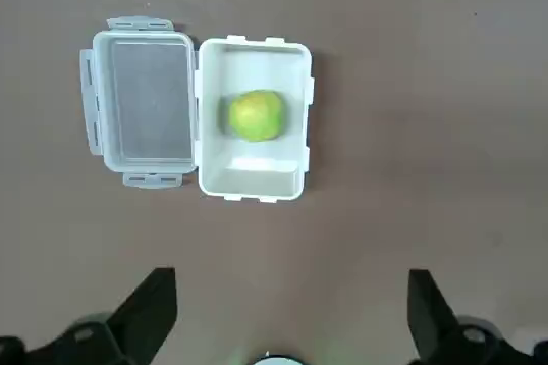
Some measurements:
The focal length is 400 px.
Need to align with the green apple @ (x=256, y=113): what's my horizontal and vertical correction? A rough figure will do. left 3 inches; up 2 inches
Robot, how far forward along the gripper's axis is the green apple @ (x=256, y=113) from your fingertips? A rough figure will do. 15 inches
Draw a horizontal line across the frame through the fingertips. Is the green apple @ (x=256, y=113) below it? no
